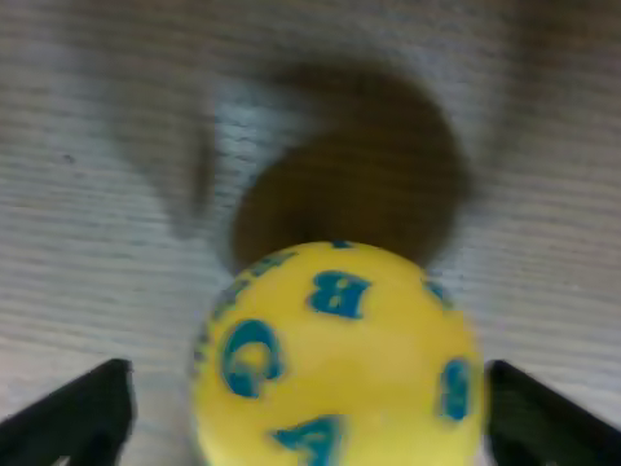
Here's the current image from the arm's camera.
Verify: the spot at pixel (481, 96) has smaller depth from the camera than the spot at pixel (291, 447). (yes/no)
No
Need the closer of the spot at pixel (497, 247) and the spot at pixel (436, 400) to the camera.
spot at pixel (436, 400)
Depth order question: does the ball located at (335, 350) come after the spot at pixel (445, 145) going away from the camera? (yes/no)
No
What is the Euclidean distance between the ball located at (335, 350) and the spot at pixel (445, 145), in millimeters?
55
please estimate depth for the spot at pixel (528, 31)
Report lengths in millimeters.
83
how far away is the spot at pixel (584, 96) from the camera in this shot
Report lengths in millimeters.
91
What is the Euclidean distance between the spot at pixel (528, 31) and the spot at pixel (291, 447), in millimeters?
89
